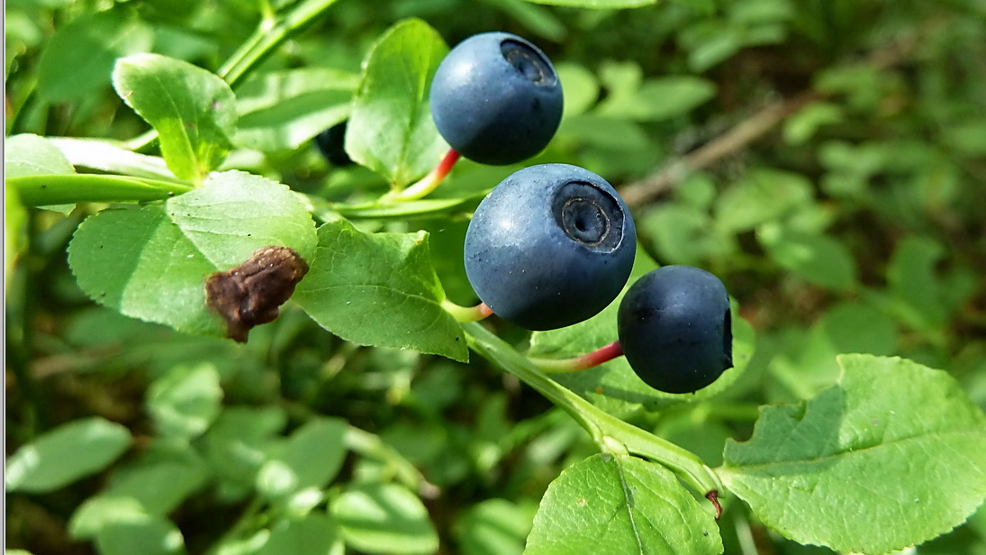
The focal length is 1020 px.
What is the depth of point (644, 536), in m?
0.049
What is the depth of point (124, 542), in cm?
8.0
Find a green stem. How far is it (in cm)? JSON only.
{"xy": [281, 31], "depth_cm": 6.7}
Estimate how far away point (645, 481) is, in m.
0.052
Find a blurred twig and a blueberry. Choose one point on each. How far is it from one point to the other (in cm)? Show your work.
Blurred twig: at (748, 131), depth: about 15.1 cm
Blueberry: at (551, 246), depth: about 4.7 cm
Difference in the image plane: about 3.9 cm
Depth difference = 15.1 - 4.7 = 10.4 cm
Total distance = sqrt(difference in the image plane^2 + depth difference^2) = sqrt(3.9^2 + 10.4^2) = 11.1 cm
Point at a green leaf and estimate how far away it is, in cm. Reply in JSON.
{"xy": [870, 459], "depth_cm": 5.5}
